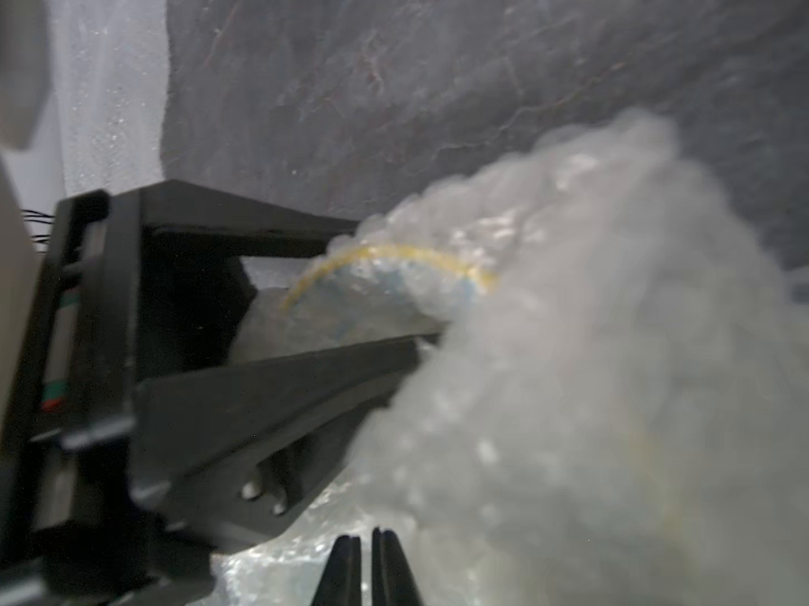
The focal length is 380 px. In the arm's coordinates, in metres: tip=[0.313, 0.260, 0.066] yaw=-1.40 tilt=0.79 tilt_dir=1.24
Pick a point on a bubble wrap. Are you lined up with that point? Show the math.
Bubble wrap: pixel (110, 39)
Where the gripper would land if it went straight down: (472, 471)
Error right in the image ≈ -0.323 m
Error up in the image ≈ 0.252 m
Image right, in the arm's axes = (cos(yaw), sin(yaw)) = (cos(-1.40), sin(-1.40)) = (0.170, -0.985)
Image up, in the arm's axes = (-sin(yaw), cos(yaw)) = (0.985, 0.170)
Move = error right × image right + error up × image up = -0.323 × (0.170, -0.985) + 0.252 × (0.985, 0.170) = (0.193, 0.361) m
Target = tip + move = (0.313, 0.260) + (0.193, 0.361) = (0.506, 0.621) m
Length of the move = √(0.193² + 0.361²) = 0.409 m
Lined up (within 0.02 m)? 0.409 ≥ 0.02, so no
